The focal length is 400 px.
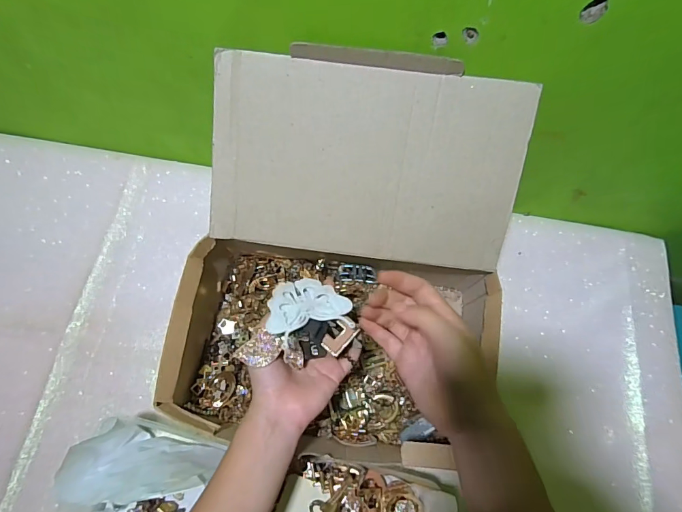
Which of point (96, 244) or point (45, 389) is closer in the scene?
point (45, 389)

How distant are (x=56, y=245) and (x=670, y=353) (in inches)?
31.78

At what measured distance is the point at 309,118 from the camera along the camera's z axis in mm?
399

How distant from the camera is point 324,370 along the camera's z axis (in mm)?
380

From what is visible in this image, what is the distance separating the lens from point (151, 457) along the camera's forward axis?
40.0 cm

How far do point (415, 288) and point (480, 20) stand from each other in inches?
8.86

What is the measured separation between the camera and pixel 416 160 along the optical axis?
40.5cm

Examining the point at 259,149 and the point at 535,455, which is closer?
the point at 259,149

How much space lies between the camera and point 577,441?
0.471m

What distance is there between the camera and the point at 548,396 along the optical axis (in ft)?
1.625

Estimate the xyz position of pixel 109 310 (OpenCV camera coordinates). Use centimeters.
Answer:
(-30.1, 7.1, 51.4)

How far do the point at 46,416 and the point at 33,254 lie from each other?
8.49 inches

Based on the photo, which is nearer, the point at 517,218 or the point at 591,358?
the point at 591,358

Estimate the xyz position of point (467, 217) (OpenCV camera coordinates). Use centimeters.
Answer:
(13.3, -4.0, 41.6)

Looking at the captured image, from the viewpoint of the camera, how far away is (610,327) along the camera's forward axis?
1.673ft

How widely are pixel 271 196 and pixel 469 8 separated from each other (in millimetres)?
248

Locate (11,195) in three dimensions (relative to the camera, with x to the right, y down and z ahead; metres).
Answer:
(-0.469, -0.087, 0.563)

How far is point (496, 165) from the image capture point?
39.3cm

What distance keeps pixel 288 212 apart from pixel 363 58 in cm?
16.9

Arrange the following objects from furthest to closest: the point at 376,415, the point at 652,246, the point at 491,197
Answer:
the point at 652,246, the point at 376,415, the point at 491,197

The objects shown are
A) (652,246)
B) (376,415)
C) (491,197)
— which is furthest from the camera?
(652,246)

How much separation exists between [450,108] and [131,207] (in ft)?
1.486

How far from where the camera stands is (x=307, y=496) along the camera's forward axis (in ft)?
1.294
